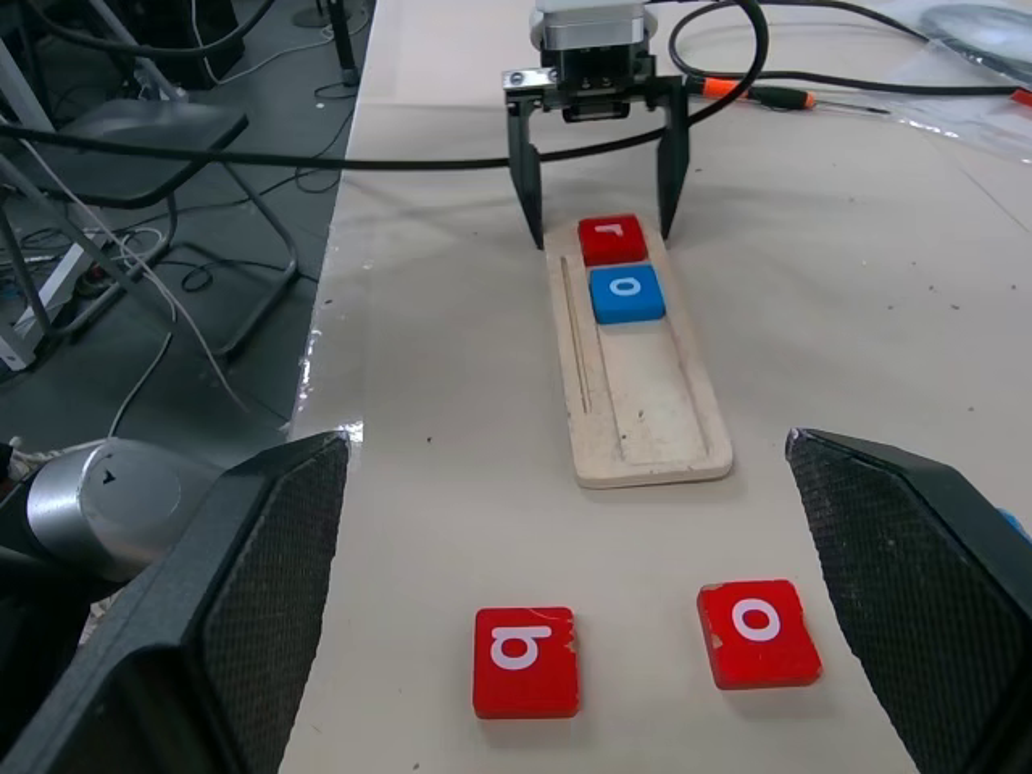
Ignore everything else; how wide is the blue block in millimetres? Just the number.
32
